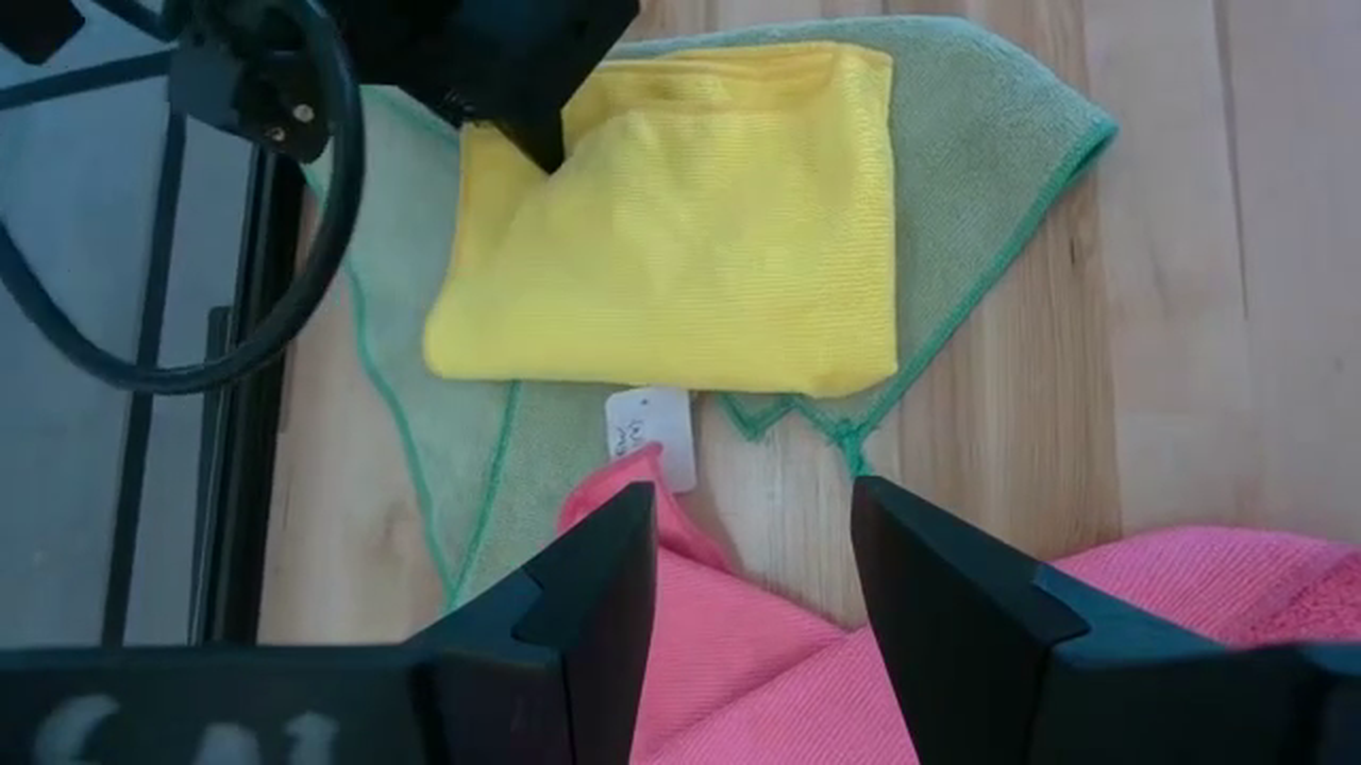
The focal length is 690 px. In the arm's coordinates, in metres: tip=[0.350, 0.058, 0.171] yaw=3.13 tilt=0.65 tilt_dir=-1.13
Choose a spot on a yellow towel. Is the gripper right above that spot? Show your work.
Yellow towel: pixel (677, 264)
Spot straight below the gripper: (854, 532)
Offset right in the image: about -0.059 m
Offset up in the image: about 0.103 m
Image right, in the arm's axes = (cos(yaw), sin(yaw)) = (cos(3.13), sin(3.13)) = (-1.000, 0.012)
Image up, in the arm's axes = (-sin(yaw), cos(yaw)) = (-0.012, -1.000)
Move = offset right * image right + offset up * image up = -0.059 * (-1.000, 0.012) + 0.103 * (-0.012, -1.000) = (0.058, -0.104) m
Goal = tip + move = (0.350, 0.058) + (0.058, -0.104) = (0.408, -0.046) m
Distance to move = sqrt(0.058^2 + (-0.104)^2) = 0.119 m
Lined up (within 0.02 m)? 0.119 >= 0.02, so no
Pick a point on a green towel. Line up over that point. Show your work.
Green towel: pixel (1000, 137)
Spot straight below the gripper: (854, 532)
Offset right in the image: about 0.065 m
Offset up in the image: about 0.150 m
Image right, in the arm's axes = (cos(yaw), sin(yaw)) = (cos(3.13), sin(3.13)) = (-1.000, 0.012)
Image up, in the arm's axes = (-sin(yaw), cos(yaw)) = (-0.012, -1.000)
Move = offset right * image right + offset up * image up = 0.065 * (-1.000, 0.012) + 0.150 * (-0.012, -1.000) = (-0.067, -0.149) m
Goal = tip + move = (0.350, 0.058) + (-0.067, -0.149) = (0.283, -0.091) m
Distance to move = sqrt((-0.067)^2 + (-0.149)^2) = 0.163 m
Lined up to begin with (within 0.02 m)? 0.163 >= 0.02, so no
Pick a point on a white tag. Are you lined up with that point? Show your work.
White tag: pixel (645, 411)
Spot straight below the gripper: (854, 532)
Offset right in the image: about -0.083 m
Offset up in the image: about 0.051 m
Image right, in the arm's axes = (cos(yaw), sin(yaw)) = (cos(3.13), sin(3.13)) = (-1.000, 0.012)
Image up, in the arm's axes = (-sin(yaw), cos(yaw)) = (-0.012, -1.000)
Move = offset right * image right + offset up * image up = -0.083 * (-1.000, 0.012) + 0.051 * (-0.012, -1.000) = (0.082, -0.052) m
Goal = tip + move = (0.350, 0.058) + (0.082, -0.052) = (0.432, 0.006) m
Distance to move = sqrt(0.082^2 + (-0.052)^2) = 0.097 m
Lined up (within 0.02 m)? 0.097 >= 0.02, so no
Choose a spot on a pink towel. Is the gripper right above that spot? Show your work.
Pink towel: pixel (768, 691)
Spot straight below the gripper: (854, 532)
Offset right in the image: about -0.034 m
Offset up in the image: about -0.060 m
Image right, in the arm's axes = (cos(yaw), sin(yaw)) = (cos(3.13), sin(3.13)) = (-1.000, 0.012)
Image up, in the arm's axes = (-sin(yaw), cos(yaw)) = (-0.012, -1.000)
Move = offset right * image right + offset up * image up = -0.034 * (-1.000, 0.012) + (-0.060) * (-0.012, -1.000) = (0.035, 0.060) m
Goal = tip + move = (0.350, 0.058) + (0.035, 0.060) = (0.385, 0.118) m
Distance to move = sqrt(0.035^2 + 0.060^2) = 0.069 m
Lined up (within 0.02 m)? 0.069 >= 0.02, so no
